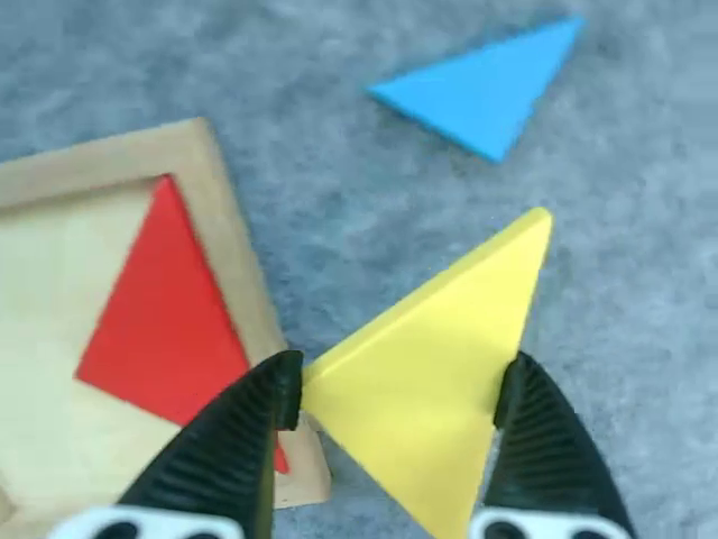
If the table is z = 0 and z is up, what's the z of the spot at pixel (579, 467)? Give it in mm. 60 mm
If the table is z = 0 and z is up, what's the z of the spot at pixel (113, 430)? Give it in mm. 0 mm
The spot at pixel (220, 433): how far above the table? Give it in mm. 55 mm
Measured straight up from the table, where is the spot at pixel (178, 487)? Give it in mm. 67 mm
